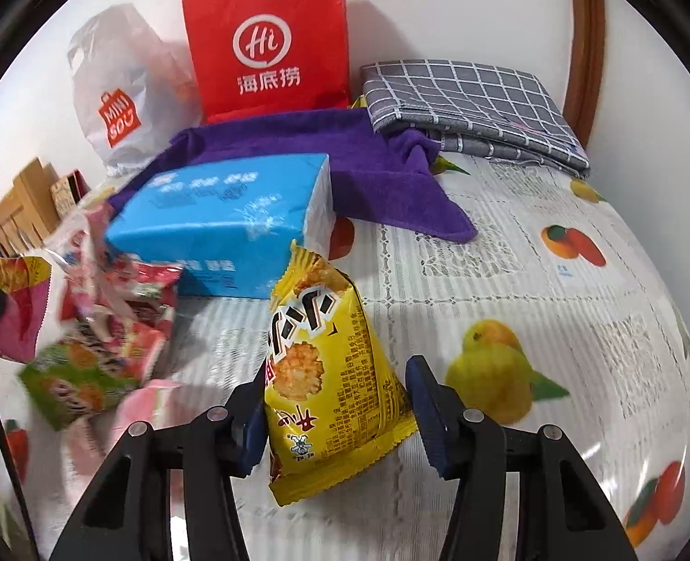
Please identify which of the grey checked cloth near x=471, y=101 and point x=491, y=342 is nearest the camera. Point x=491, y=342 sits closer.
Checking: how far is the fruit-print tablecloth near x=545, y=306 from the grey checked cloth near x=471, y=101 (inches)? Approximately 13.0 in.
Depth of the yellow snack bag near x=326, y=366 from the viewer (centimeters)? About 8.0 cm.
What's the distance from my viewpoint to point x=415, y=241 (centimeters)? It's roughly 19.8 cm from the lens.
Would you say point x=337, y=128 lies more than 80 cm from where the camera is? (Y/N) N.
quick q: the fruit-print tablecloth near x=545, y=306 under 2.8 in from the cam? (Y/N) N.
